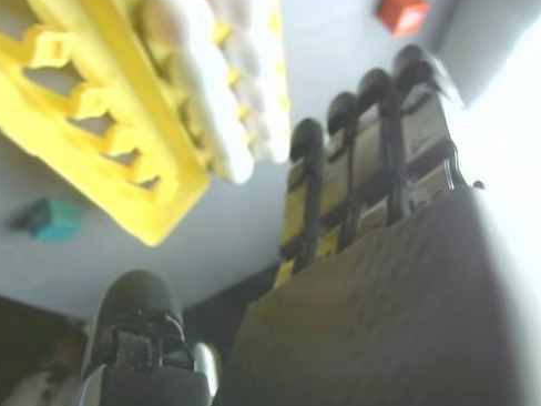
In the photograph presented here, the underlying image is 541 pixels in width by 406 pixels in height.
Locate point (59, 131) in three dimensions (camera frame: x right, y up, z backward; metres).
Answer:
(-0.136, 0.047, -0.256)

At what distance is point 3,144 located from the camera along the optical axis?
0.285m

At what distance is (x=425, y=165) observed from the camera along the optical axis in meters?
0.079

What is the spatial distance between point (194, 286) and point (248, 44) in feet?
1.684

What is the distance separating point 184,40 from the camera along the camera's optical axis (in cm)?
22.7

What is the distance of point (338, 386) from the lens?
0.044m

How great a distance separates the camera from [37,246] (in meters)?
0.389

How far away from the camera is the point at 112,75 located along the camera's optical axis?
254 millimetres

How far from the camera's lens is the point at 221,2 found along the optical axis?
0.226 metres

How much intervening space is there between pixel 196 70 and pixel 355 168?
0.184 metres

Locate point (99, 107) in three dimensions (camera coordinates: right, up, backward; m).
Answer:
(-0.107, 0.061, -0.246)

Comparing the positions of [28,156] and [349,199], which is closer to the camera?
[349,199]

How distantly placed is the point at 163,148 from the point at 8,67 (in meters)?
0.129

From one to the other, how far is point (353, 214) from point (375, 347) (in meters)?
0.049

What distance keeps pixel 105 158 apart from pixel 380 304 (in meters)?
0.294

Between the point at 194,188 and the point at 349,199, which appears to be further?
the point at 194,188

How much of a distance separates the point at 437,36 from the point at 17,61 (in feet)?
1.566

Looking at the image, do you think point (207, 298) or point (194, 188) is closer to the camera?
point (194, 188)

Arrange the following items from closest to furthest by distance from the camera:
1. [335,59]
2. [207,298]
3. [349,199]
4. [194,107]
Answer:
[349,199], [194,107], [335,59], [207,298]

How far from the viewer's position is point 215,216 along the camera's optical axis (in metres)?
0.525

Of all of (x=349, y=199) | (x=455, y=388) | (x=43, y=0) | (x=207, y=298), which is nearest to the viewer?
(x=455, y=388)

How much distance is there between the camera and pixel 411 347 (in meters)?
0.040

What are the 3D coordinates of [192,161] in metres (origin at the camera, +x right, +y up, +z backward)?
(-0.072, 0.039, -0.355)
